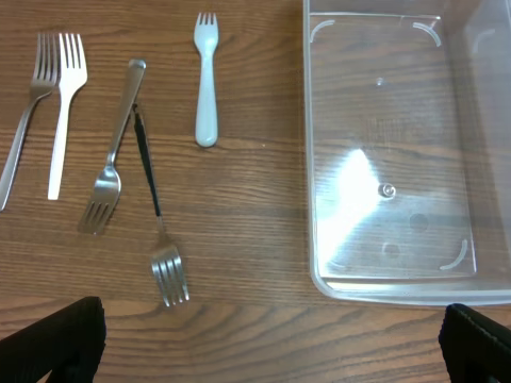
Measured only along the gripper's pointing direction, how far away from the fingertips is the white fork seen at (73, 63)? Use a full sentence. The remaining forward travel before the fingers are even with the white fork seen at (73, 63) is 30.9cm.
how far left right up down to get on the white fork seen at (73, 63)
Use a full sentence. Aligning the claw with the white fork seen at (73, 63) in the gripper frame takes 20.9cm left and 3.6cm up.
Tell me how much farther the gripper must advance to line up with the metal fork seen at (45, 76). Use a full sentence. In the pointing direction, the distance still to close between the jaws and the metal fork seen at (45, 76) is 29.9cm.
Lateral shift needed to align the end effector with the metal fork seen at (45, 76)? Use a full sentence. Centering the tool tip on the metal fork seen at (45, 76) calls for a sideways translation of 23.7cm left.
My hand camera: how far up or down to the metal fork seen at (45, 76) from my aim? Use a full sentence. From the hand camera's perspective, the metal fork seen at (45, 76) is offset from the gripper centerline by 2.5cm up.
